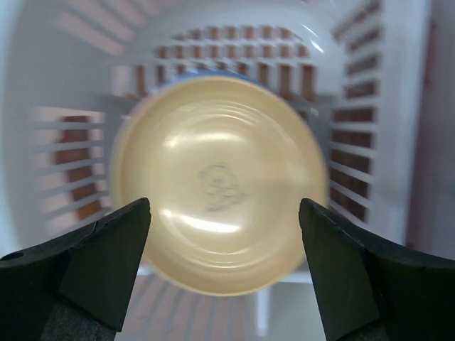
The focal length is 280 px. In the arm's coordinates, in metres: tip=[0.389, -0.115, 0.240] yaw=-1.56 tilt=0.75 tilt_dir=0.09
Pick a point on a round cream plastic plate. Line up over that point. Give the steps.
Round cream plastic plate: at (225, 161)
Going straight down, the gripper lands at: (238, 169)
Gap right in the image ≈ -0.014 m
Gap up in the image ≈ 0.008 m
Image right, in the arm's axes = (cos(yaw), sin(yaw)) = (cos(-1.56), sin(-1.56)) = (0.011, -1.000)
Image up, in the arm's axes = (-sin(yaw), cos(yaw)) = (1.000, 0.011)
Move = gap right · image right + gap up · image up = -0.014 · (0.011, -1.000) + 0.008 · (1.000, 0.011) = (0.008, 0.014) m
Goal = tip + move = (0.389, -0.115) + (0.008, 0.014) = (0.397, -0.101) m
Length of the move = √(0.008² + 0.014²) = 0.016 m
Lined up before moving (within 0.02 m)? 0.016 < 0.02, so yes
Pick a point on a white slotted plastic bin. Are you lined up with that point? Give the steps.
White slotted plastic bin: at (82, 60)
Going straight down, the gripper lands at: (238, 169)
Gap right in the image ≈ -0.162 m
Gap up in the image ≈ 0.113 m
Image right, in the arm's axes = (cos(yaw), sin(yaw)) = (cos(-1.56), sin(-1.56)) = (0.011, -1.000)
Image up, in the arm's axes = (-sin(yaw), cos(yaw)) = (1.000, 0.011)
Move = gap right · image right + gap up · image up = -0.162 · (0.011, -1.000) + 0.113 · (1.000, 0.011) = (0.111, 0.163) m
Goal = tip + move = (0.389, -0.115) + (0.111, 0.163) = (0.500, 0.048) m
Length of the move = √(0.111² + 0.163²) = 0.197 m
Lined up (within 0.02 m)? 0.197 ≥ 0.02, so no
